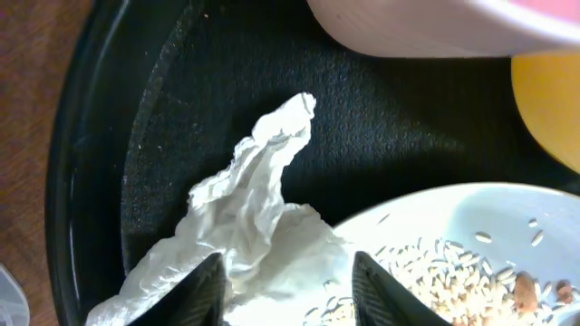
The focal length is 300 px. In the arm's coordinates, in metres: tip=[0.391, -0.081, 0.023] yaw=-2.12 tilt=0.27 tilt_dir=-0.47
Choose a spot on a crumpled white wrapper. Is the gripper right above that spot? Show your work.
Crumpled white wrapper: pixel (258, 208)
Spot straight below the gripper: (289, 244)
Gap right in the picture ~ -0.012 m
Gap up in the picture ~ 0.014 m
Picture right, in the arm's axes = (cos(yaw), sin(yaw)) = (cos(-2.12), sin(-2.12)) = (-0.522, -0.853)
Picture up, in the arm's axes = (-sin(yaw), cos(yaw)) = (0.853, -0.522)
Move = gap right * picture right + gap up * picture up = -0.012 * (-0.522, -0.853) + 0.014 * (0.853, -0.522) = (0.018, 0.003) m
Target = tip + move = (0.391, -0.081) + (0.018, 0.003) = (0.409, -0.078) m
Length of the move = sqrt(0.018**2 + 0.003**2) = 0.018 m
Lined up (within 0.02 m)? 0.018 < 0.02, so yes
